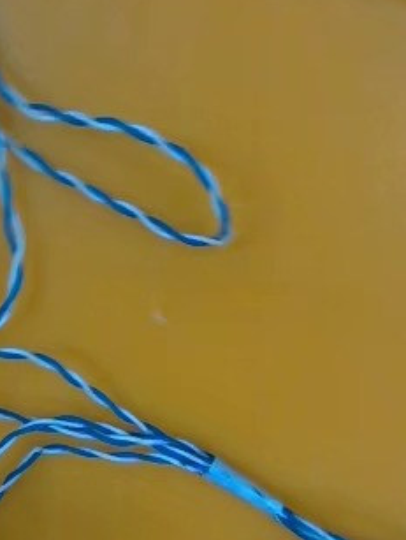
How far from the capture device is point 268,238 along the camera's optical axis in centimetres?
14.9

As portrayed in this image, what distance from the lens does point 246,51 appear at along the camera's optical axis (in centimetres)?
14.4

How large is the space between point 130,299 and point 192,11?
0.059 m

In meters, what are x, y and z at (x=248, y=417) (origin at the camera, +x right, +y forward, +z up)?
(0.010, 0.155, -0.034)

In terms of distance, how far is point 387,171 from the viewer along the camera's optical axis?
146mm

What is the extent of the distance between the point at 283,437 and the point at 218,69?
0.079m

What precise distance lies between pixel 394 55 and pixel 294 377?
0.225ft

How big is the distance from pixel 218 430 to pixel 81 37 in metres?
0.087

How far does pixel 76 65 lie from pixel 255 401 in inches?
3.13

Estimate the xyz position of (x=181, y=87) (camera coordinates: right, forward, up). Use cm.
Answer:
(-0.4, 14.5, 3.6)

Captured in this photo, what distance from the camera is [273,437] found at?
155 mm

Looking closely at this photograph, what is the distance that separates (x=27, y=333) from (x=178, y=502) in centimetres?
5.2

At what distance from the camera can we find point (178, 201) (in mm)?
148

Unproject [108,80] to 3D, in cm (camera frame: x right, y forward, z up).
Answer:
(-1.9, 14.5, 3.7)

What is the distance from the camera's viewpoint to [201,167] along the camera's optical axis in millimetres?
147

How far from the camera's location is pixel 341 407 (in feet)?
0.504

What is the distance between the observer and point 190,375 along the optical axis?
15.4cm

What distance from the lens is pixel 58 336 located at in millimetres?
153
